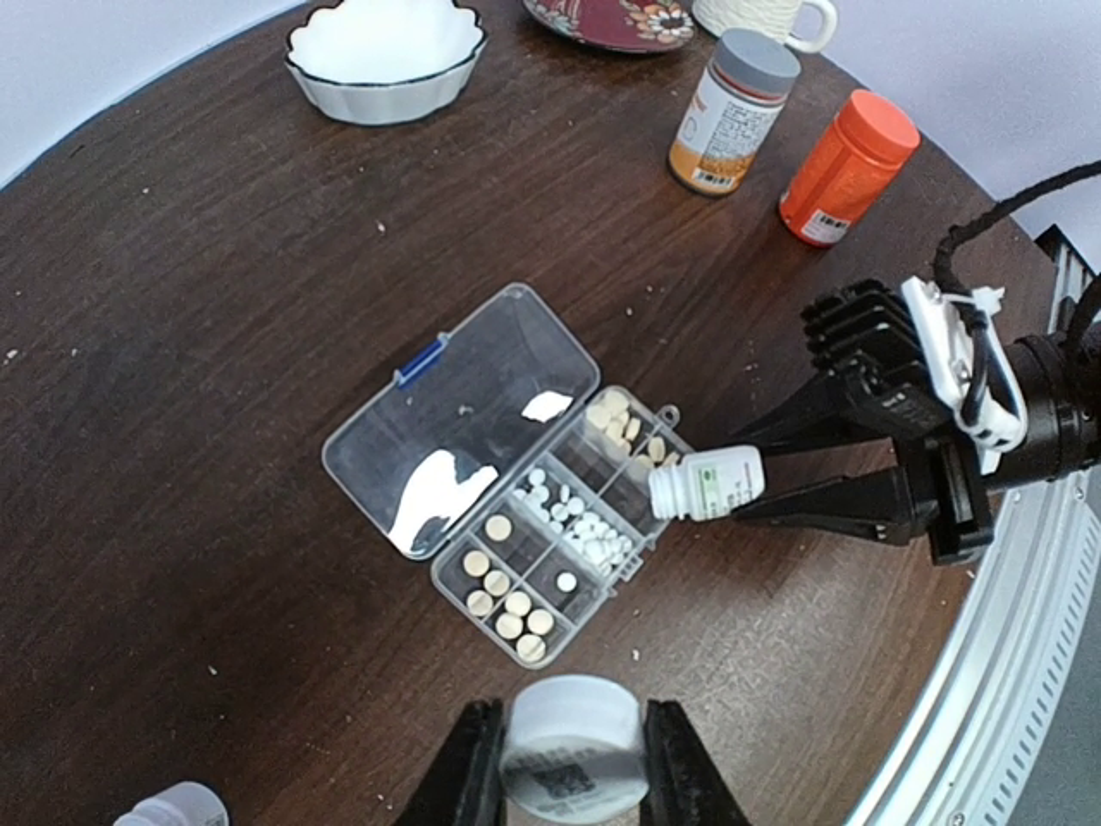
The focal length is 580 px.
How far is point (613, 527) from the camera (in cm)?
26.7
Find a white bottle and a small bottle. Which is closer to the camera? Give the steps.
White bottle: at (713, 482), depth ~ 23.1 cm
Small bottle: at (862, 150), depth ~ 28.7 cm
Depths: 23.1 < 28.7
Answer: white bottle
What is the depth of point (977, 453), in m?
0.167
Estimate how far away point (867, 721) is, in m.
0.254
